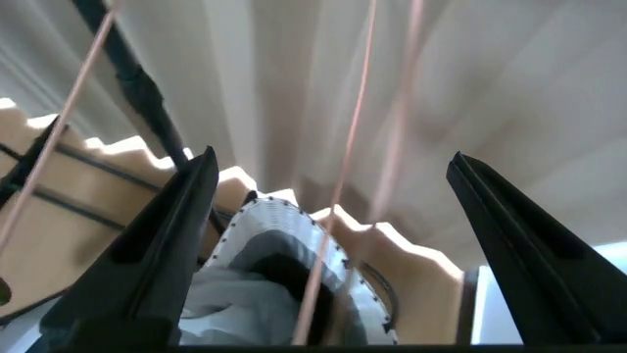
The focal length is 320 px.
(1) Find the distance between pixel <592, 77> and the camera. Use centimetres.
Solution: 35.1
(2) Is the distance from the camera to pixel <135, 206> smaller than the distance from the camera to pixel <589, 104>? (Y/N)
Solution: N.
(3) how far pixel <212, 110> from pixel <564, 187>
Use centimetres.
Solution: 75.0
